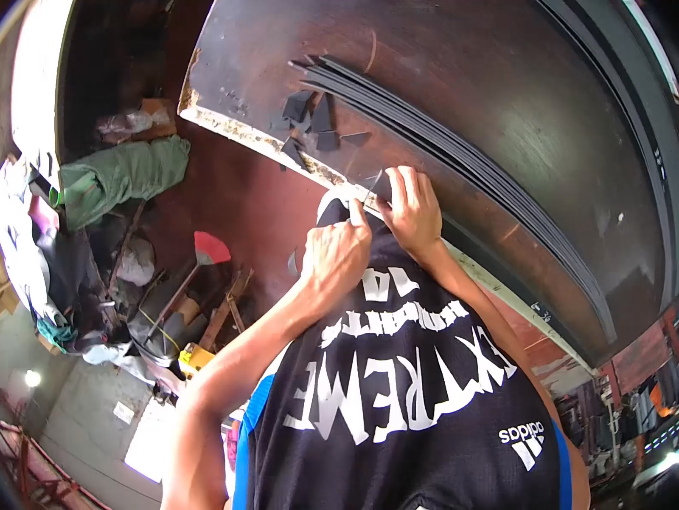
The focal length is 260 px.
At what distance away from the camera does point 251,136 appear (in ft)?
1.257

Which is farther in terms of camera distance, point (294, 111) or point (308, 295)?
point (294, 111)

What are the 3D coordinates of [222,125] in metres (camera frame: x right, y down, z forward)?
(-0.198, -0.220, 0.374)

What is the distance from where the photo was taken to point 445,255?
368 millimetres

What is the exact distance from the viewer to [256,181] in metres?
1.440

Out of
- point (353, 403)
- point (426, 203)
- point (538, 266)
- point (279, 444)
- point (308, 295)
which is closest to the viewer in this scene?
point (279, 444)

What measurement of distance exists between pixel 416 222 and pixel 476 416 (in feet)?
0.847

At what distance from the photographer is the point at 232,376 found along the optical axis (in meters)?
0.261

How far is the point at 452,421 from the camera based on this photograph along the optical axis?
0.519 feet

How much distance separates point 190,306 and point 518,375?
1.650m

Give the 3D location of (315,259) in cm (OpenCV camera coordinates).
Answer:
(-2.9, 0.6, 31.1)

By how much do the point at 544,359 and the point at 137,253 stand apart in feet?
12.117

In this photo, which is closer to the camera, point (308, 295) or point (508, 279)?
point (308, 295)

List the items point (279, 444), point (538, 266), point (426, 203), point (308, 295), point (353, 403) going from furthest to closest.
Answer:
point (538, 266) → point (426, 203) → point (308, 295) → point (353, 403) → point (279, 444)

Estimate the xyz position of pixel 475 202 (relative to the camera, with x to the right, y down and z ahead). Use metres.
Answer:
(0.222, -0.085, 0.381)

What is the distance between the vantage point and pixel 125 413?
1698mm

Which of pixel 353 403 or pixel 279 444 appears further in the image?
pixel 353 403

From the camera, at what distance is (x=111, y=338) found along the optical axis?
157.0 cm

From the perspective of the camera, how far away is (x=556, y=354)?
1580mm

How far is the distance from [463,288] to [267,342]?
0.920ft

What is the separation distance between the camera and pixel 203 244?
158.3 centimetres

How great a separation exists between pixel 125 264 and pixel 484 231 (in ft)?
7.899

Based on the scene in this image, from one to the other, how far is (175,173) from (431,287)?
141.9 cm
